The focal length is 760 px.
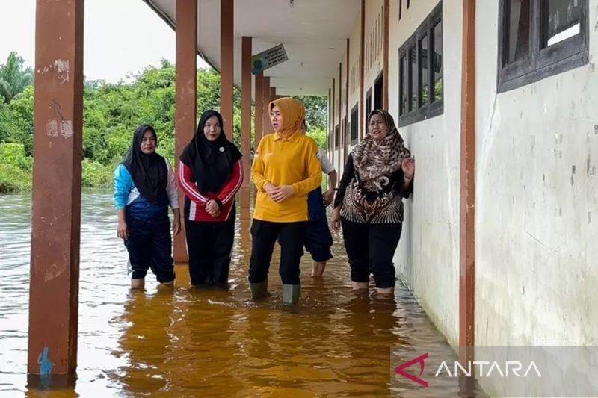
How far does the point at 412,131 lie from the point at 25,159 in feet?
96.5

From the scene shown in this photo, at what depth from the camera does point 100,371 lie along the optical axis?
4.32 meters

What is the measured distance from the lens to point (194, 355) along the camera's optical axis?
4.68 metres

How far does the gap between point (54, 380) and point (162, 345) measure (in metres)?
0.96

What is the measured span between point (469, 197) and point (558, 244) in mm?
1446

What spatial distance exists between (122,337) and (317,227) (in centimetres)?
265

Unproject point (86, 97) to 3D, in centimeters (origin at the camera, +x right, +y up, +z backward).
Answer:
(-1239, 592, -4456)

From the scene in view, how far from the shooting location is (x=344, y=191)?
6789mm

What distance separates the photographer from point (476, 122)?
4.21 meters

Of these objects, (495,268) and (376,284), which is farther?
(376,284)

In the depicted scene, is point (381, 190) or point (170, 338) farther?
point (381, 190)

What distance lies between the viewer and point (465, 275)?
4.25m

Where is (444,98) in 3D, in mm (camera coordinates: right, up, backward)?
(1031, 711, -5426)

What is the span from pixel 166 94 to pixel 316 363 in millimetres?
41303

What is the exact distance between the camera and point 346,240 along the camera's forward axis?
22.2 ft

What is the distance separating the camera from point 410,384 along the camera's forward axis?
4133 millimetres

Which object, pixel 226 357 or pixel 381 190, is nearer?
pixel 226 357

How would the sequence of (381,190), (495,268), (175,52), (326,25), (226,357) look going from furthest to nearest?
(326,25)
(175,52)
(381,190)
(226,357)
(495,268)

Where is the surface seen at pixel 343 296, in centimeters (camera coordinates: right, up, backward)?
(39, -86, -672)

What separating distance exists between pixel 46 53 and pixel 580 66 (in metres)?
2.64

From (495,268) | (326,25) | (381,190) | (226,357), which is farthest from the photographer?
(326,25)

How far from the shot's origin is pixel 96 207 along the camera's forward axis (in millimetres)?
19375

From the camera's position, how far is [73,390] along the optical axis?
156 inches
